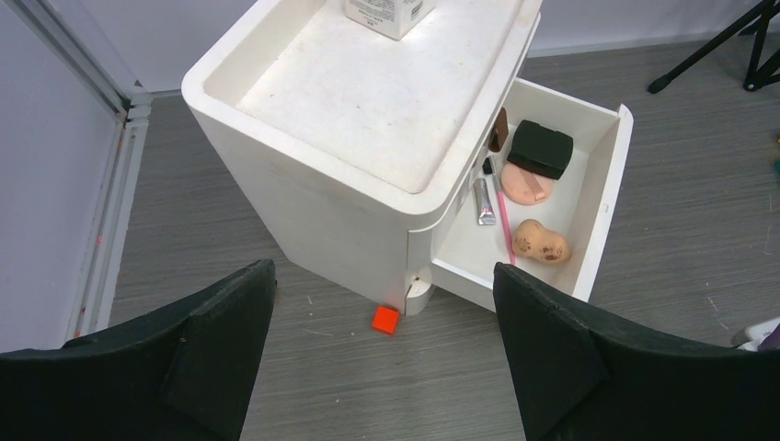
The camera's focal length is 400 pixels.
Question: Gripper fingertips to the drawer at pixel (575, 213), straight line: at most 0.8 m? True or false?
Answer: True

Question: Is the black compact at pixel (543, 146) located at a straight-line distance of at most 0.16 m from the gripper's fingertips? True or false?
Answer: False

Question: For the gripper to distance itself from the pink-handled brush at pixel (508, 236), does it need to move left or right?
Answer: Left

